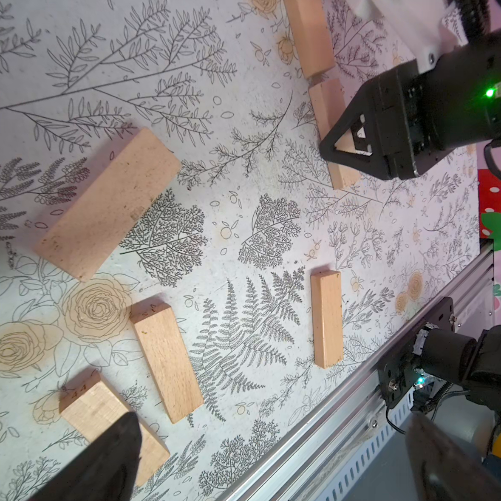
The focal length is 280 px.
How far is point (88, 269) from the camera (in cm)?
15.9
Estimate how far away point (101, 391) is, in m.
0.169
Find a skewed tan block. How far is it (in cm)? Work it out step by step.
Location: (81, 240)
Edges: (59, 267), (162, 143)
Size in the image = √((162 - 59)² + (267 - 143)²) = 161 px
Physical size ≈ 8.7 cm
Depth = focal length × physical size / size in the image = 280 × 8.7 / 161 = 15.1 cm
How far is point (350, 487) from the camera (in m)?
0.351
